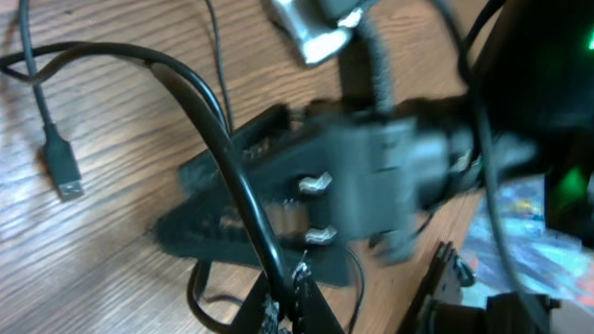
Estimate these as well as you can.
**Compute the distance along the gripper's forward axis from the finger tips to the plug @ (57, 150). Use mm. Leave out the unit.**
124

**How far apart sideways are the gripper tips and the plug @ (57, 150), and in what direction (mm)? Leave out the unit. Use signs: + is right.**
-147

